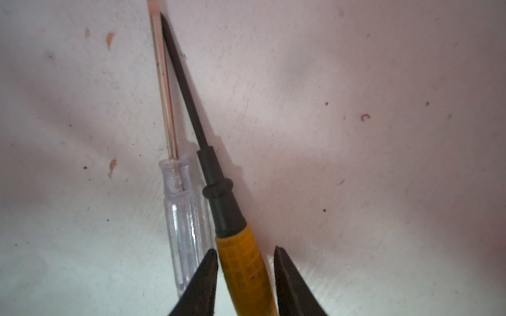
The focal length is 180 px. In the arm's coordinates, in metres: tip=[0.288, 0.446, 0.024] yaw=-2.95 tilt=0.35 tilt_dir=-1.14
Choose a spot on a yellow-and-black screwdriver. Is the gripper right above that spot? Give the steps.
Yellow-and-black screwdriver: at (240, 268)
Going straight down, the gripper lands at: (240, 258)
Gap right in the image ≈ 0.002 m
Gap up in the image ≈ 0.003 m
Image right, in the arm's axes = (cos(yaw), sin(yaw)) = (cos(-2.95), sin(-2.95)) = (-0.982, -0.190)
Image up, in the arm's axes = (-sin(yaw), cos(yaw)) = (0.190, -0.982)
Move = gap right × image right + gap up × image up = 0.002 × (-0.982, -0.190) + 0.003 × (0.190, -0.982) = (-0.001, -0.003) m
Target = tip + move = (0.288, 0.446) + (-0.001, -0.003) = (0.287, 0.443) m
Length of the move = √((-0.001)² + (-0.003)²) = 0.003 m
Lined up (within 0.02 m)? 0.003 < 0.02, so yes
